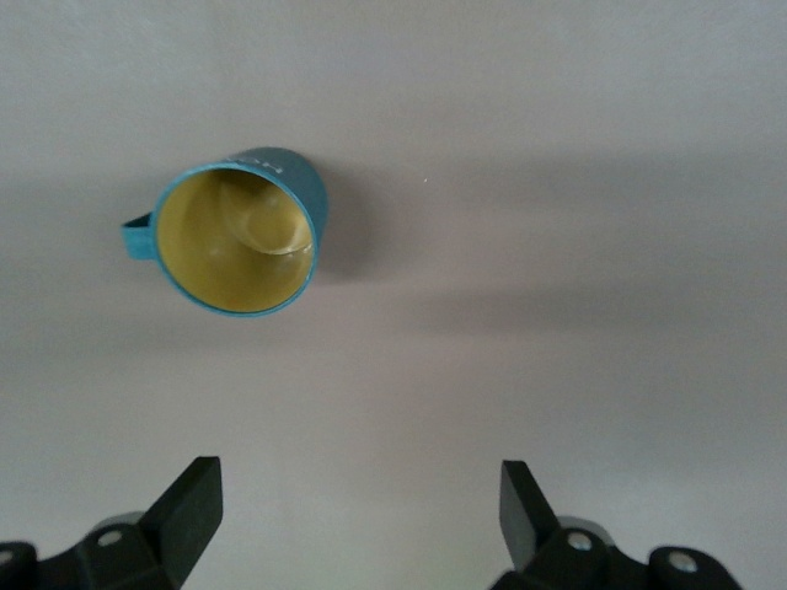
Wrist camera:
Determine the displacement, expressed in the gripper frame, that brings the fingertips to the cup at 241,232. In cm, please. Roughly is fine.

10 cm to the left / 8 cm up / 18 cm forward

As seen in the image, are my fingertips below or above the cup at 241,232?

below

